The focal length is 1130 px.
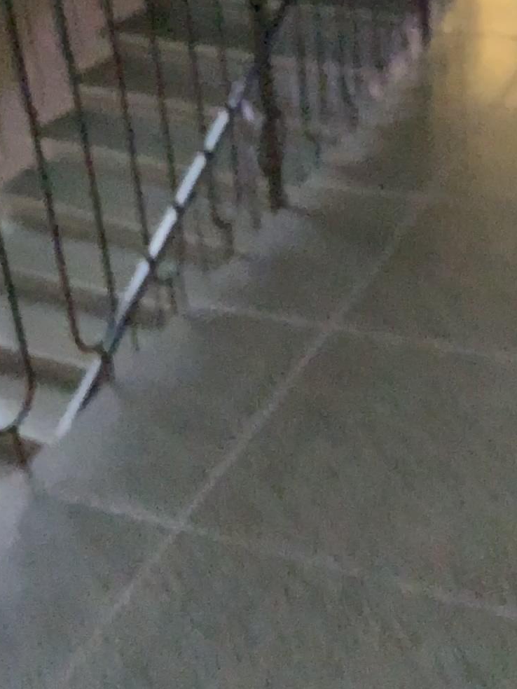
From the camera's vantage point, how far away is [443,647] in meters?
1.75

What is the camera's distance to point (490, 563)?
188 cm

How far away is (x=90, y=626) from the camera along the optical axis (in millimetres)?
1874

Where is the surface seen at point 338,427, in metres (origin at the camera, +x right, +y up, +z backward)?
(0.16, -0.16, -2.24)

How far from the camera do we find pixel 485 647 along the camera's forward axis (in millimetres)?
1738

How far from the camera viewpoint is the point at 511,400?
2.24 metres

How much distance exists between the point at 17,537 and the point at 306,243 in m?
1.12

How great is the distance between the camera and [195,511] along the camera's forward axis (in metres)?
2.07

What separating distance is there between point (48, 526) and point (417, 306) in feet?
3.18

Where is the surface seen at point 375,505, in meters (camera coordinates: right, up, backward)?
(0.21, -0.28, -2.03)

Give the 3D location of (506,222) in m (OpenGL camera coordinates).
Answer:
(0.64, 0.31, -2.87)

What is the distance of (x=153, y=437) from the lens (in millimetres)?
2279

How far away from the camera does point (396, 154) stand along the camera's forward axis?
10.8 feet

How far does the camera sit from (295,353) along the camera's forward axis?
2465 millimetres
